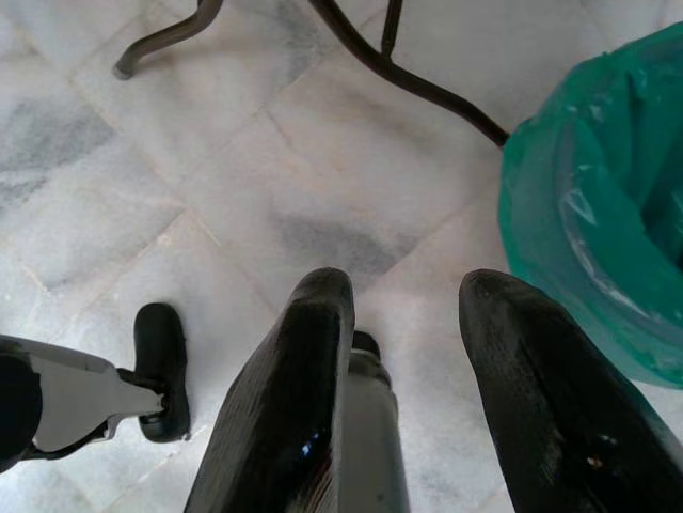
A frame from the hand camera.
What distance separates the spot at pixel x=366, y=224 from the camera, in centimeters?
Somewhere near 64.7 centimeters.
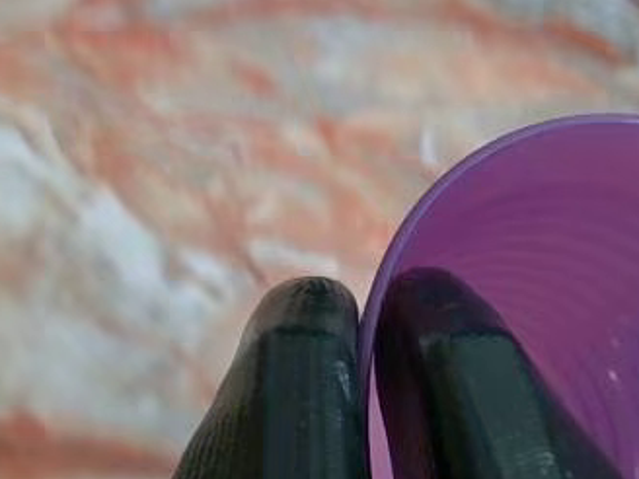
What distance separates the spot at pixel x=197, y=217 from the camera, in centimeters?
Somewhere near 30.6 centimeters.
